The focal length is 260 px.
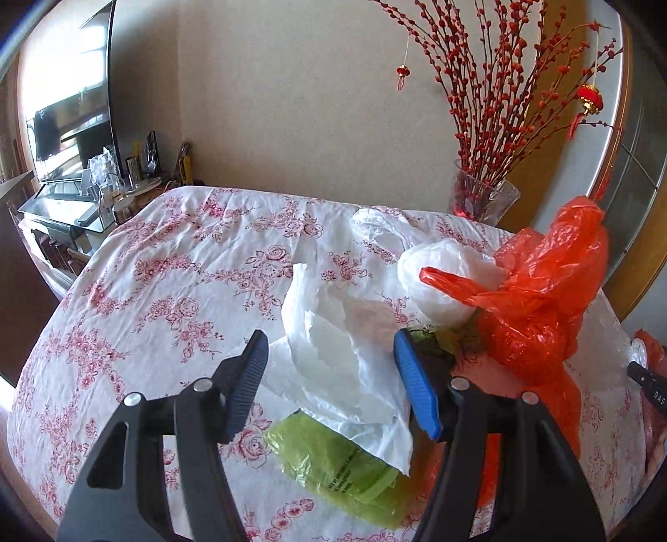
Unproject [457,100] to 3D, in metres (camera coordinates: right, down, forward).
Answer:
(0.181, -0.247, 0.275)

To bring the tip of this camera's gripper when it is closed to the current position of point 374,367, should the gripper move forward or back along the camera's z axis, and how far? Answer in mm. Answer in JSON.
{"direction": "back", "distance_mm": 26}

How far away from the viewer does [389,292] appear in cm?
19.4

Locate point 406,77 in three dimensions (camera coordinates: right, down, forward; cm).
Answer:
(18.5, -47.9, 47.8)

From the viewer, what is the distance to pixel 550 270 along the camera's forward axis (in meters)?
0.10

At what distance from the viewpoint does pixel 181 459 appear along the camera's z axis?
1.63 inches

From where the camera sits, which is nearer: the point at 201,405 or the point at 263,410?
the point at 201,405

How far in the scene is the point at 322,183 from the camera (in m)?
0.74

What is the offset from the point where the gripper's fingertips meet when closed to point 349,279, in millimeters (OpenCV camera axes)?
(14, -29, 67)

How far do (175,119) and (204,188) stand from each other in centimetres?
66.2

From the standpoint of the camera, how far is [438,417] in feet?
0.21

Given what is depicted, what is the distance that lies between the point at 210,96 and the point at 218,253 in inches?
27.51

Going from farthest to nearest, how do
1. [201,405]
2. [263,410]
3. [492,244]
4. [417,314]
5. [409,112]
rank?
[409,112]
[492,244]
[417,314]
[263,410]
[201,405]

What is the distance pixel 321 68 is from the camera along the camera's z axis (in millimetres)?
501

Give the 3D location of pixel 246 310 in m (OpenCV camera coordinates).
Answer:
(-0.058, 0.027, 0.169)

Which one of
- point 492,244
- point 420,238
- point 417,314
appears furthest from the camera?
point 492,244

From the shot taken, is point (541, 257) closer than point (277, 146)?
Yes

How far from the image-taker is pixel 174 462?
8.8 cm

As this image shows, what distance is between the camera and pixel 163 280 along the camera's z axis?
6.98 inches

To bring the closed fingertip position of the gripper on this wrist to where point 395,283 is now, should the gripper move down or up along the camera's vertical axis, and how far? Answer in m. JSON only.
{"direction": "up", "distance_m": 0.026}

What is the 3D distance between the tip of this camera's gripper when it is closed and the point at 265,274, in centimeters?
8.8

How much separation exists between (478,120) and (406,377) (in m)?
0.38

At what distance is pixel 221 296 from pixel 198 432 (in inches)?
5.24

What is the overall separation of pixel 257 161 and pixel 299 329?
74.3cm

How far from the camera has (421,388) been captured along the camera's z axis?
0.261ft

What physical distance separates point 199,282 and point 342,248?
0.398 feet

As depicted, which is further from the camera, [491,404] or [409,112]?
[409,112]
